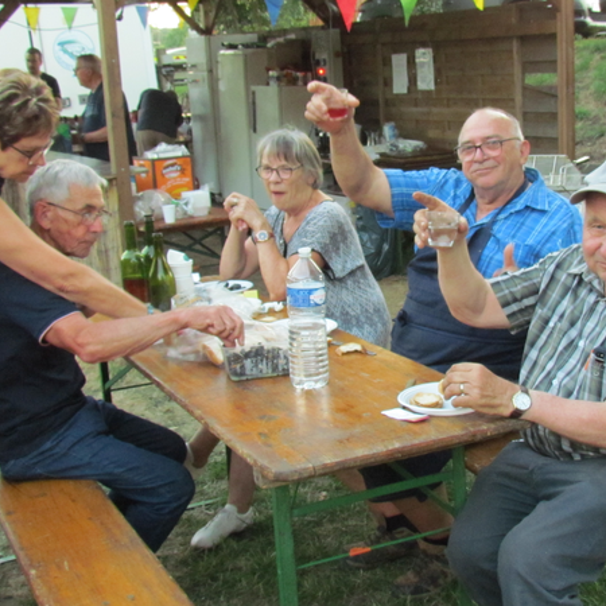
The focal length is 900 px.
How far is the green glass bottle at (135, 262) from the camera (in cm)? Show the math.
Endpoints: (131, 221), (140, 300)
Actual size ≈ 30.2 cm
Size in the image = sqrt((140 - 131)^2 + (300 - 221)^2) = 80 px
Depth = focal length * actual size / size in the image = 900 * 30.2 / 80 = 339.8 cm
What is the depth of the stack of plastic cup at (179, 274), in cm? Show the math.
Endpoints: (173, 249), (185, 294)
Actual size ≈ 17.0 cm
Size in the image = sqrt((185 - 173)^2 + (294 - 249)^2) = 47 px
Depth = focal length * actual size / size in the image = 900 * 17.0 / 47 = 325.5 cm
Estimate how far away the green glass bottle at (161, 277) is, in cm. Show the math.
Endpoints: (157, 232), (164, 311)
Actual size ≈ 30.3 cm
Size in the image = sqrt((164 - 157)^2 + (311 - 232)^2) = 79 px
Depth = focal length * actual size / size in the image = 900 * 30.3 / 79 = 345.2 cm
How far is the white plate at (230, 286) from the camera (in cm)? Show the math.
Endpoints: (201, 283), (253, 283)
Actual size ≈ 20.8 cm
Size in the image = 253 - 201 = 52 px
Depth = focal length * actual size / size in the image = 900 * 20.8 / 52 = 360.0 cm
